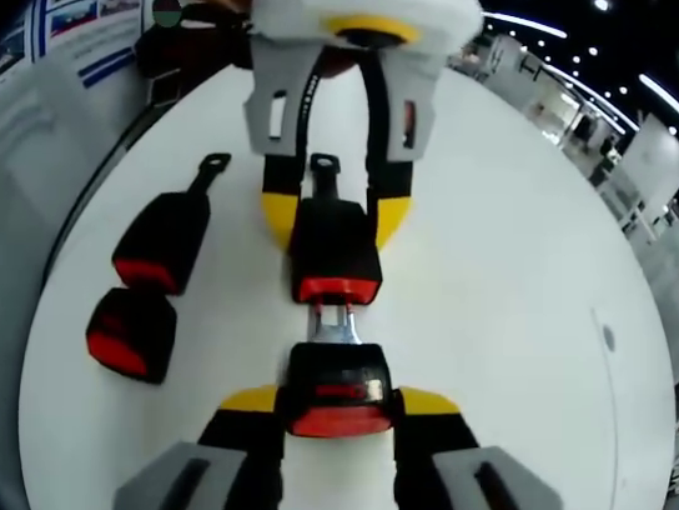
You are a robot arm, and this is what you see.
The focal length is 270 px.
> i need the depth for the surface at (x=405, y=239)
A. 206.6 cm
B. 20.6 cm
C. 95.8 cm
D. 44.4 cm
B
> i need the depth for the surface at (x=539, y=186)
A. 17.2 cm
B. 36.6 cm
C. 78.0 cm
B
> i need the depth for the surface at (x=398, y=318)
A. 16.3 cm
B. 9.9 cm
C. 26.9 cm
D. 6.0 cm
A
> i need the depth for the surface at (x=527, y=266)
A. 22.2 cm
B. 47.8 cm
A
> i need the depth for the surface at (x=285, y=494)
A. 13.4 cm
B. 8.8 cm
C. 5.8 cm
B
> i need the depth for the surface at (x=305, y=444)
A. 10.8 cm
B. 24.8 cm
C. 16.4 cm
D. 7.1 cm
A
